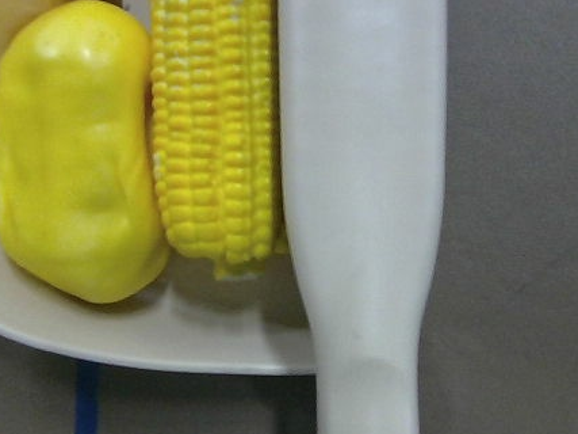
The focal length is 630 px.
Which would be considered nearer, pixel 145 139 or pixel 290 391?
pixel 145 139

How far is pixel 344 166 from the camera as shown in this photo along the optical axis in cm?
13.8

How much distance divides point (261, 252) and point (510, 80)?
0.340 feet

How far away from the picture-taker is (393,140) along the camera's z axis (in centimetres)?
13.8

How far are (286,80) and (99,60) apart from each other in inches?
2.55

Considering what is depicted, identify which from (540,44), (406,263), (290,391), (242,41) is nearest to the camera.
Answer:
(406,263)

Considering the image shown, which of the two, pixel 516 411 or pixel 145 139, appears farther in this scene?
pixel 516 411

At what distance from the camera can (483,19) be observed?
0.687 ft

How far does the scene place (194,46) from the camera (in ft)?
0.59

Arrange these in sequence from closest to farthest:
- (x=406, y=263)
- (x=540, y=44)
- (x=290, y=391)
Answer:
(x=406, y=263)
(x=540, y=44)
(x=290, y=391)

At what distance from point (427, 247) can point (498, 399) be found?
10.3 centimetres

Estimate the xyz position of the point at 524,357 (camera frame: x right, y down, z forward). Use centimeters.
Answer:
(8.1, 4.8, 21.1)

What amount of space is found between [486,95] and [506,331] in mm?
81

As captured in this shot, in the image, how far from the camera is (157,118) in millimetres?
184

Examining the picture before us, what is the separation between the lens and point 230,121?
6.93 inches

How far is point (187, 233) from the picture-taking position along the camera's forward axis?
17.9 centimetres

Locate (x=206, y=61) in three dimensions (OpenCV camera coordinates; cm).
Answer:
(-2.3, -4.3, 17.8)

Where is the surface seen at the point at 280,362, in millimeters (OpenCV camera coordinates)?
(-2, 44, 187)

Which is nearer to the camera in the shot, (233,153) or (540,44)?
(233,153)

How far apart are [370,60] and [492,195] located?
0.307 ft

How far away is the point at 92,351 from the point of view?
0.619ft

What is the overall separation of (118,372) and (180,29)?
135 mm

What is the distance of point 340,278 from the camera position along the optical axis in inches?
5.39
